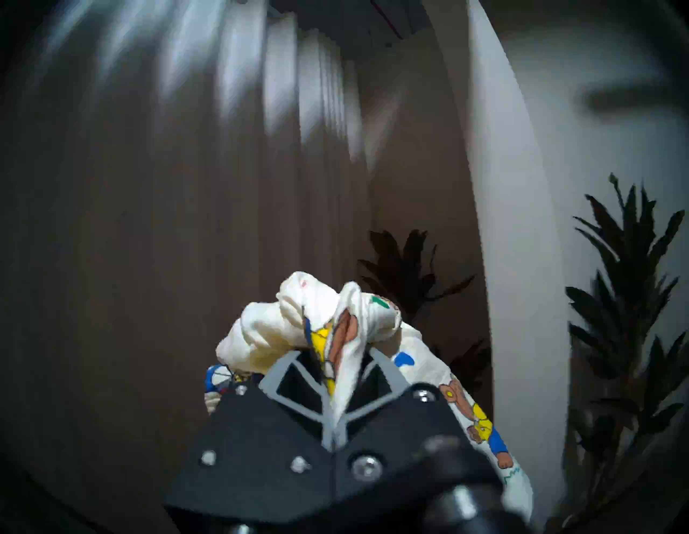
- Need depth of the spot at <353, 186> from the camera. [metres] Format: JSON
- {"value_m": 1.581}
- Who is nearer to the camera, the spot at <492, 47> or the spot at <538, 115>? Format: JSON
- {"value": "spot at <492, 47>"}
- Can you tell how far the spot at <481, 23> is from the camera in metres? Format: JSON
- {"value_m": 0.766}
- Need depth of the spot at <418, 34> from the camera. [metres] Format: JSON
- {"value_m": 1.645}
